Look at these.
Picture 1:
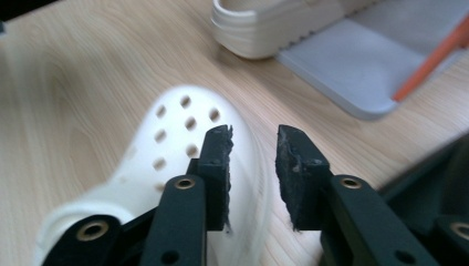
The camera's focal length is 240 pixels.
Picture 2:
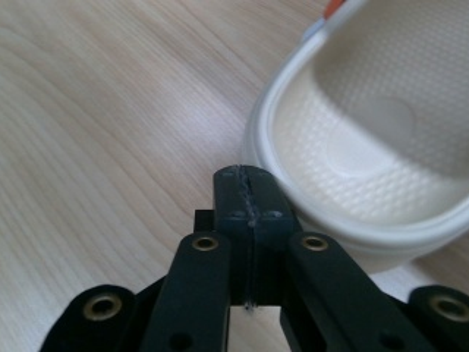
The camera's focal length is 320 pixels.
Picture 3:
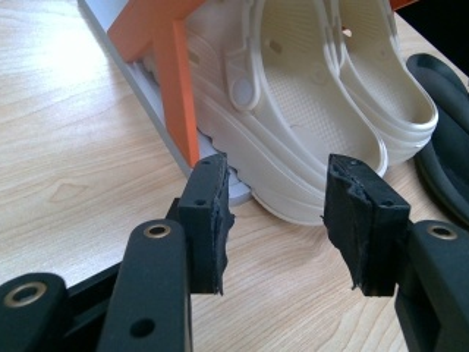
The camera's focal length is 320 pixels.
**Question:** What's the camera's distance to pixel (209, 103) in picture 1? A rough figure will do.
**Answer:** roughly 17 cm

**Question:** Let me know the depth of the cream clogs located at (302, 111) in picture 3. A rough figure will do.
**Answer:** roughly 24 cm

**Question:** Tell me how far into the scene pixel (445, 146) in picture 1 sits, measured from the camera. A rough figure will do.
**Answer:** roughly 20 cm

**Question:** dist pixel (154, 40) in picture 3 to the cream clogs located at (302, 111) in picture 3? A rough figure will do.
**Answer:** roughly 11 cm

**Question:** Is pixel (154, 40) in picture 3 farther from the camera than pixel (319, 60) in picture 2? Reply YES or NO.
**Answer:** YES

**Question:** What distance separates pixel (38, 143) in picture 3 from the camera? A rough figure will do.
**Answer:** roughly 20 cm

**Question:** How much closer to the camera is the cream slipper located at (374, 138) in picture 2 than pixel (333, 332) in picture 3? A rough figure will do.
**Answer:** 9 cm

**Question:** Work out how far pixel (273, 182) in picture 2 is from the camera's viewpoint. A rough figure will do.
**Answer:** roughly 9 cm

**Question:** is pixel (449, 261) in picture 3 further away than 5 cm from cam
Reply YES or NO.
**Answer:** YES

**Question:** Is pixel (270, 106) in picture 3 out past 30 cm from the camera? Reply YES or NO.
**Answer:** NO

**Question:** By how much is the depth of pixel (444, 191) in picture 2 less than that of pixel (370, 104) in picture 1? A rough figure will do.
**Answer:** 12 cm

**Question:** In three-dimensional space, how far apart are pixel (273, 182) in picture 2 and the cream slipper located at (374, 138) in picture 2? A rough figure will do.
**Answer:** roughly 4 cm

